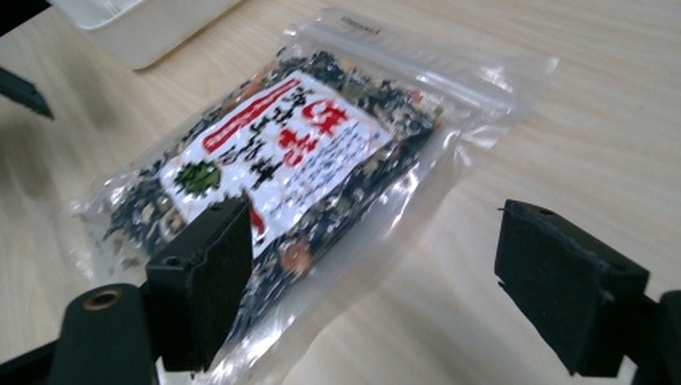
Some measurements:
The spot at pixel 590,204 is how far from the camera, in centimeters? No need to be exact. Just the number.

17

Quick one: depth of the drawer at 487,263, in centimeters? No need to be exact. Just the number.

No drawer in view

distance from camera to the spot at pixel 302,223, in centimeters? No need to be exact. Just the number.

19

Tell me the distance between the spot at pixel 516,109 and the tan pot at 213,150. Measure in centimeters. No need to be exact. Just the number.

Not visible

